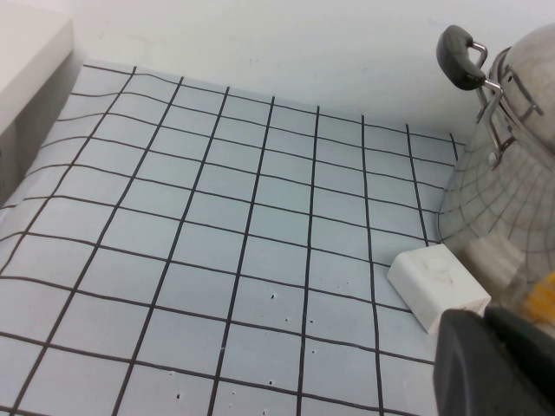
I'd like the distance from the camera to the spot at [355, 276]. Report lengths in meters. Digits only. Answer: 0.447
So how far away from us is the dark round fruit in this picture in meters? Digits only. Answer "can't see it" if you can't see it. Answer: can't see it
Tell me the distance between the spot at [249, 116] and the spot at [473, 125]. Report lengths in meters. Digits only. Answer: 0.279
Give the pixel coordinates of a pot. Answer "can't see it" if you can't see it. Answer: [502, 199]
